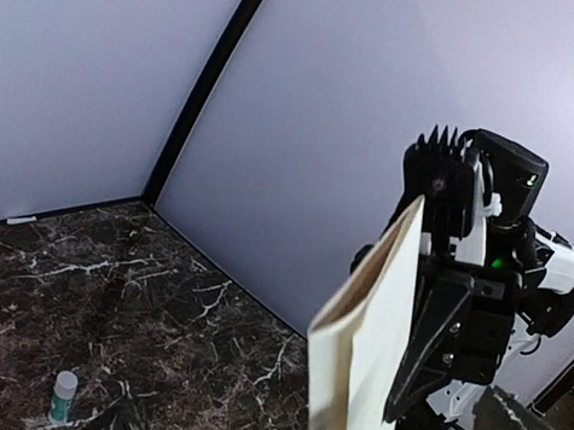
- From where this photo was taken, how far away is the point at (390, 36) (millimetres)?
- About 741 millimetres.
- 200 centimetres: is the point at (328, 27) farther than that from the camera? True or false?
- False.
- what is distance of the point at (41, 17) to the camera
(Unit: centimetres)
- About 48.3 centimetres.
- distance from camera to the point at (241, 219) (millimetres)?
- About 932 millimetres.
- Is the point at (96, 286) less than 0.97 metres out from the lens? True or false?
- True.
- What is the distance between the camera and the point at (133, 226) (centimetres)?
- About 84.3 centimetres.
